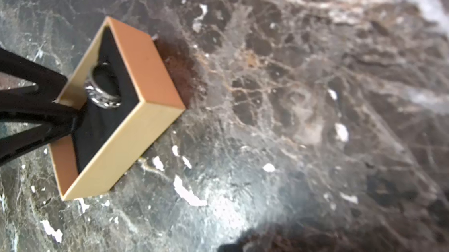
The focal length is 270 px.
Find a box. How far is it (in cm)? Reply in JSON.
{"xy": [120, 149], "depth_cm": 12.4}
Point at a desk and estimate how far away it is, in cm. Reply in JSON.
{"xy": [343, 80], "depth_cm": 8.8}
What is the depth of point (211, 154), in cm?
11.6
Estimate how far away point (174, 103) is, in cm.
11.9
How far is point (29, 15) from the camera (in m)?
0.238
